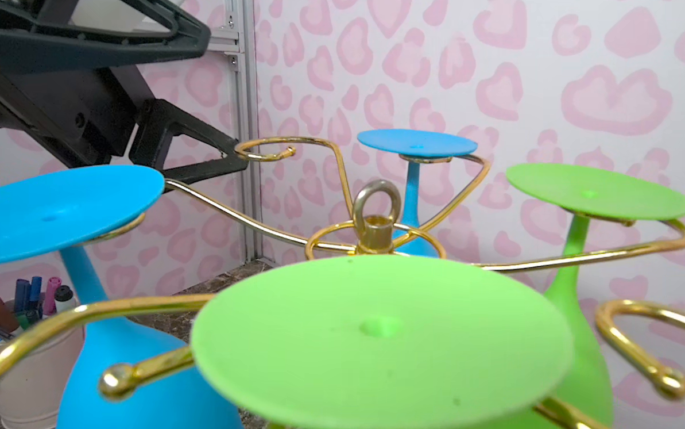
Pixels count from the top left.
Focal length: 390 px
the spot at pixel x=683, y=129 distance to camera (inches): 14.2
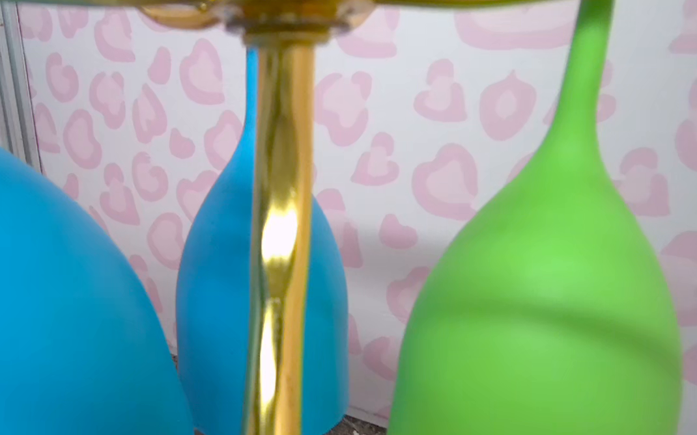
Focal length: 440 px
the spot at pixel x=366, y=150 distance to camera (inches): 17.6
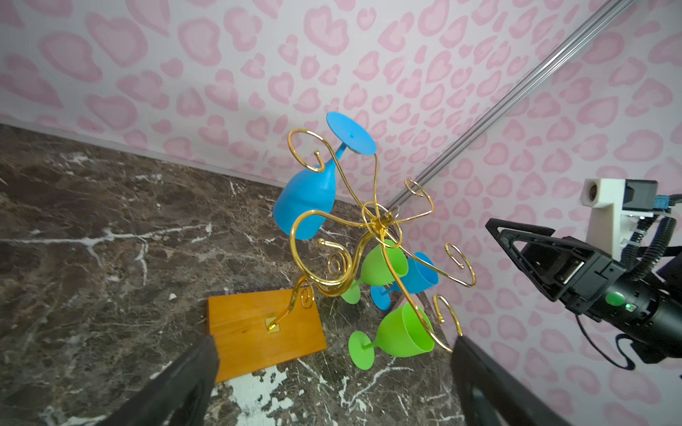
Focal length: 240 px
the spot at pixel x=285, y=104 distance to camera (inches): 21.8
